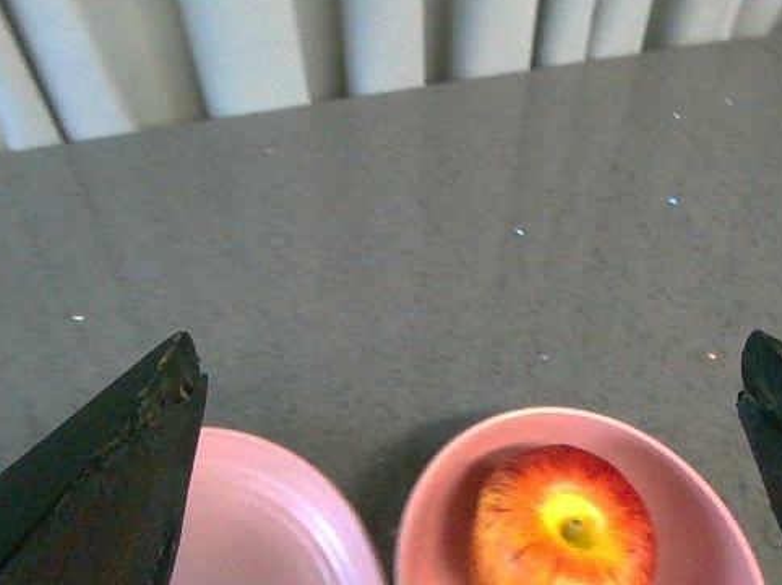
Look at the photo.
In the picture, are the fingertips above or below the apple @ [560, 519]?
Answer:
The fingertips appear above the apple @ [560, 519] in the picture.
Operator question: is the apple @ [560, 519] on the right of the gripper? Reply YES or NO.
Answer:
YES
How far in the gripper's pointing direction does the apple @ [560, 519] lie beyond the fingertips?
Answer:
0.075 meters from the fingertips.
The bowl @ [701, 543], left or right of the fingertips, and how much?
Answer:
0.111 meters right or so.
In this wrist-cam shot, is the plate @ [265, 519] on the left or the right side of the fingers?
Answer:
Hmm, left.
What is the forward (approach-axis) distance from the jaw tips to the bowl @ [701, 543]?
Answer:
Looks like 0.076 meters.
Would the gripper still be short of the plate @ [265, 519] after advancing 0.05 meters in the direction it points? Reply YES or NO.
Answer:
YES
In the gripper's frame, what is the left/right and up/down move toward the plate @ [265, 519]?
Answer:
Shift 0.070 meters left and 0.203 meters down.
